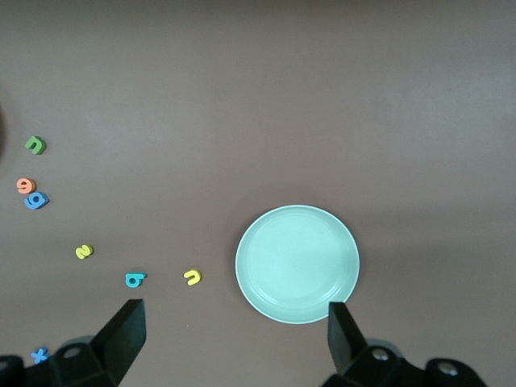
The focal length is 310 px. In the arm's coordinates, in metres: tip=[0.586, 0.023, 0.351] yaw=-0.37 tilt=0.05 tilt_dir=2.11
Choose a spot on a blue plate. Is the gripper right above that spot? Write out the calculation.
Blue plate: at (298, 264)
Spot straight below the gripper: (260, 213)
Gap right in the picture ≈ 0.063 m
Gap up in the picture ≈ -0.086 m
Picture right, in the arm's axes = (cos(yaw), sin(yaw)) = (cos(-0.37), sin(-0.37)) = (0.932, -0.362)
Picture up, in the arm's axes = (-sin(yaw), cos(yaw)) = (0.362, 0.932)
Move = gap right × picture right + gap up × picture up = 0.063 × (0.932, -0.362) + (-0.086) × (0.362, 0.932) = (0.028, -0.103) m
Goal = tip + move = (0.586, 0.023) + (0.028, -0.103) = (0.614, -0.080) m
Length of the move = √(0.028² + (-0.103)²) = 0.107 m
Lined up (within 0.02 m)? 0.107 ≥ 0.02, so no
